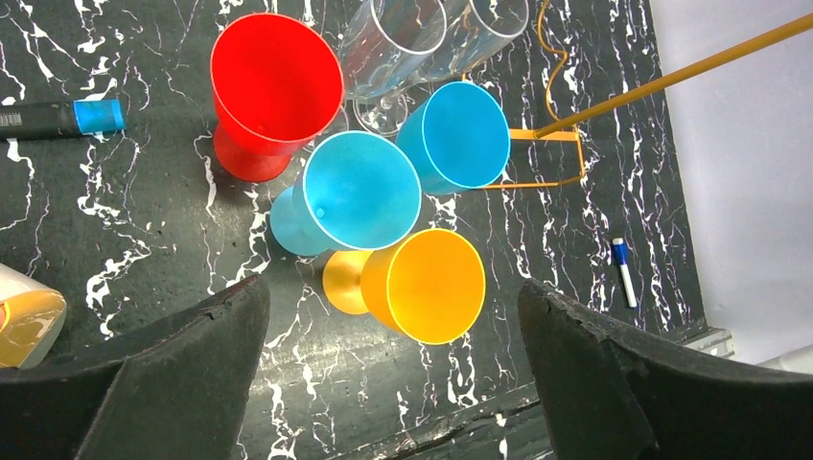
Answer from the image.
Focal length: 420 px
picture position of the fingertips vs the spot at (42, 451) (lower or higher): higher
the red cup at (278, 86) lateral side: left
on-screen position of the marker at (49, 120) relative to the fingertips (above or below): above
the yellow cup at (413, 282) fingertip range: 216 millimeters
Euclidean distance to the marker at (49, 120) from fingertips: 349 millimeters
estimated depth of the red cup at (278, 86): 323 millimeters
